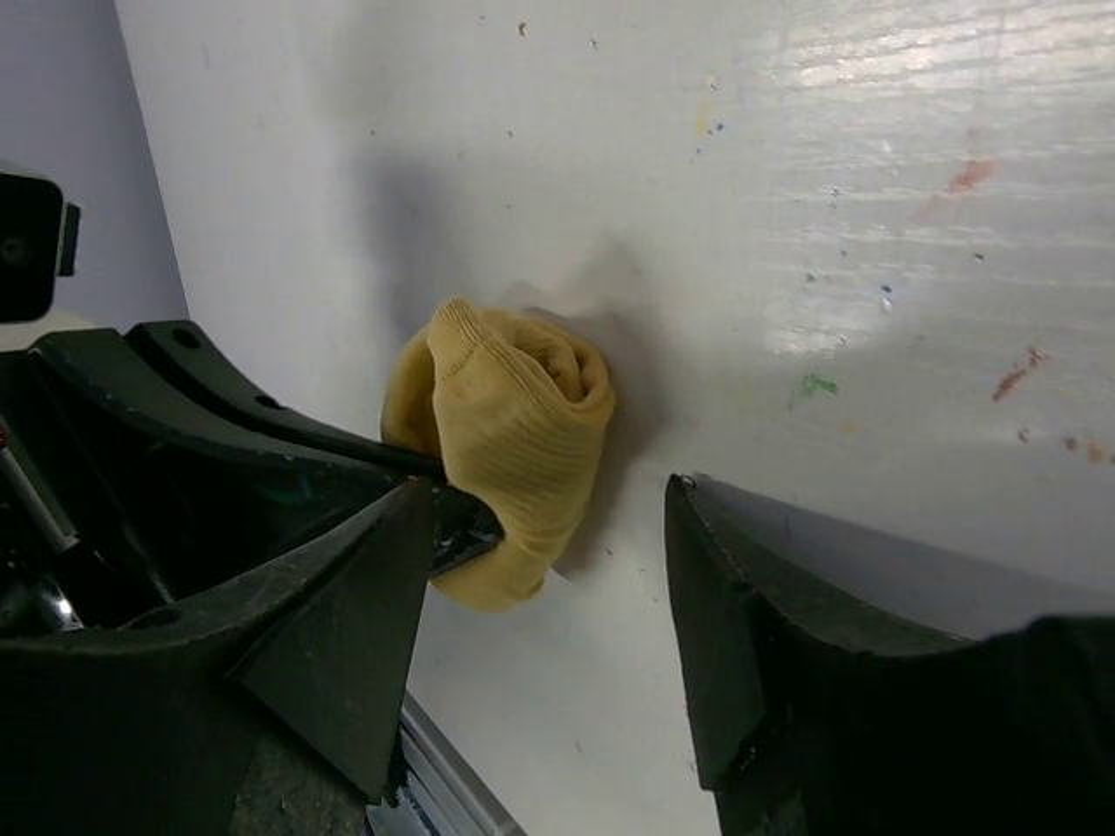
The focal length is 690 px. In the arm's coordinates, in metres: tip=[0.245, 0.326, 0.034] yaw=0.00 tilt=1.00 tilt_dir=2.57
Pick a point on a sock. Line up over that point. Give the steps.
Sock: pixel (514, 425)
Where the gripper would land: (573, 489)
Gap right in the image ≈ -0.006 m
Gap up in the image ≈ 0.016 m
Image right, in the arm's axes = (cos(yaw), sin(yaw)) = (cos(0.00), sin(0.00)) = (1.000, 0.000)
Image up, in the arm's axes = (-sin(yaw), cos(yaw)) = (0.000, 1.000)
Move = gap right · image right + gap up · image up = -0.006 · (1.000, 0.000) + 0.016 · (0.000, 1.000) = (-0.006, 0.016) m
New position = tip + move = (0.245, 0.326) + (-0.006, 0.016) = (0.239, 0.342) m
Length of the move = √((-0.006)² + 0.016²) = 0.017 m
Lined up already (within 0.02 m)? 0.017 < 0.02, so yes
